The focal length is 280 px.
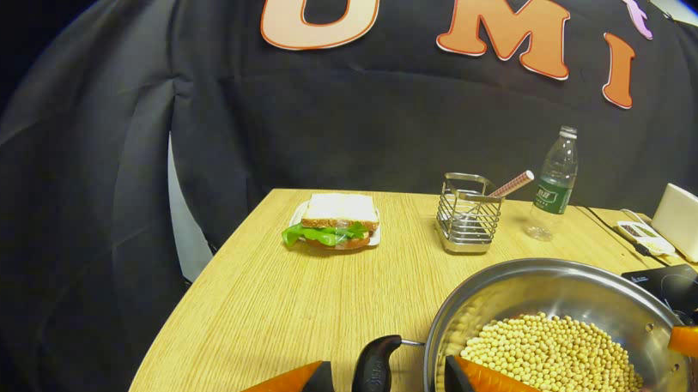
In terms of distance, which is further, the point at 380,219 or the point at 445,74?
the point at 445,74

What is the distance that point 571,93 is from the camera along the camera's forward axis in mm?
517

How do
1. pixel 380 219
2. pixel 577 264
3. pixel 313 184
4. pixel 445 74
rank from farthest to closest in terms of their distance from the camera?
pixel 313 184, pixel 445 74, pixel 380 219, pixel 577 264

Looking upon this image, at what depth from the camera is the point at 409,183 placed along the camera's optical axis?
71.0cm

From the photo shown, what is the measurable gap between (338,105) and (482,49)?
1.280ft

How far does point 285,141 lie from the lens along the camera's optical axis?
2.290 ft

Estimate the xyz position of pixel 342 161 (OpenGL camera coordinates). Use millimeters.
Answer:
(-19, 101, -706)

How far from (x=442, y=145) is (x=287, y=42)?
0.493 m

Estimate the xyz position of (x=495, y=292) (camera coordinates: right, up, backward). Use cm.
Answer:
(13.2, -9.8, -20.8)

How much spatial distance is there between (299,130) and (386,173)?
0.850ft

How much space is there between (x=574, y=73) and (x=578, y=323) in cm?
72.6

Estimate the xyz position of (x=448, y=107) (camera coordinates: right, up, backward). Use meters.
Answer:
(0.234, 0.253, -0.611)

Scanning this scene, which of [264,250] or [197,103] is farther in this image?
[197,103]

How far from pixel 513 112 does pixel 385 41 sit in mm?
378

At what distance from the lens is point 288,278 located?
1.059 ft

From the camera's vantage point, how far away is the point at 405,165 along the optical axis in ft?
2.265

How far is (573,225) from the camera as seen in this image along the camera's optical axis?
46.4 cm

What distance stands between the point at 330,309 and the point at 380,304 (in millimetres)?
56

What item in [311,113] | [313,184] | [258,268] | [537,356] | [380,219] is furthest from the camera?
[313,184]

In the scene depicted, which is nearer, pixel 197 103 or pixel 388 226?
pixel 388 226

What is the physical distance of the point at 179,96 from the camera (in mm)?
582

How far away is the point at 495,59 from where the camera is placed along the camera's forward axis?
531 mm

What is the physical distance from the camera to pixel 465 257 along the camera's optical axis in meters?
0.368
